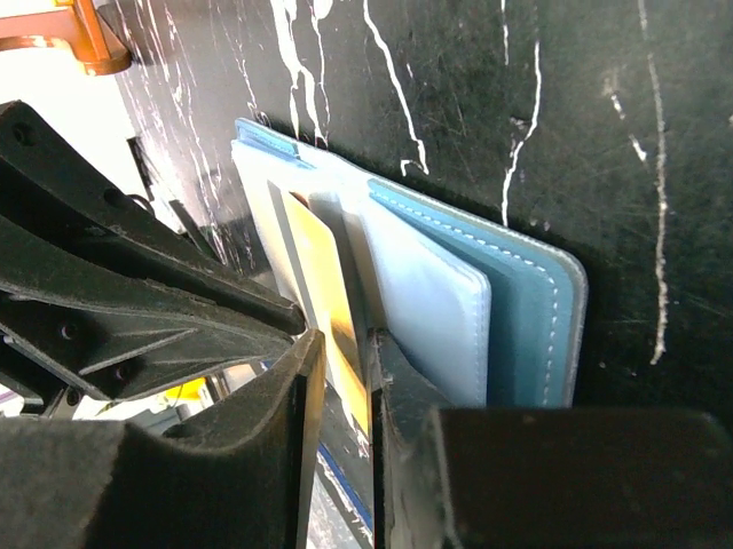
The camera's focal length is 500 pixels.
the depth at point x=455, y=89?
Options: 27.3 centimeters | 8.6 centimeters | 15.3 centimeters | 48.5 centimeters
8.6 centimeters
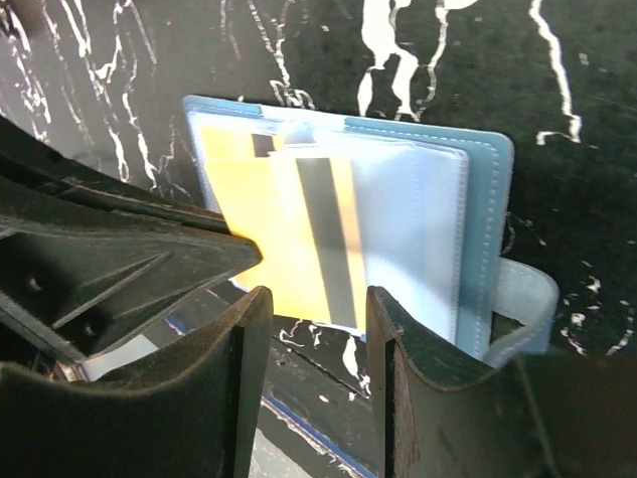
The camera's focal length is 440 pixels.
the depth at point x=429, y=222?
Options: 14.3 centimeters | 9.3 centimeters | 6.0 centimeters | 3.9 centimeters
14.3 centimeters
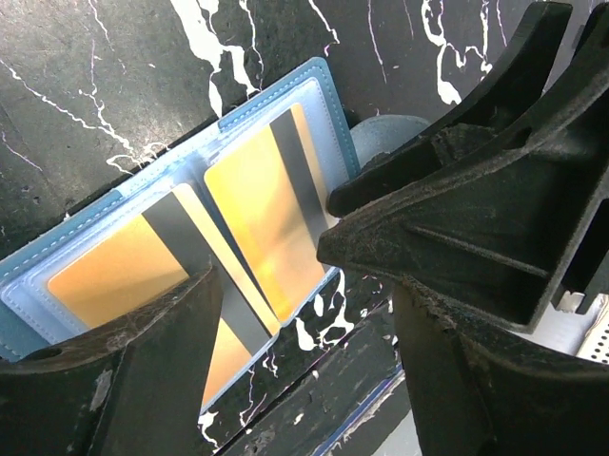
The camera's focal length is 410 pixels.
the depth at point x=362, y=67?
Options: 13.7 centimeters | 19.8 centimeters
19.8 centimeters
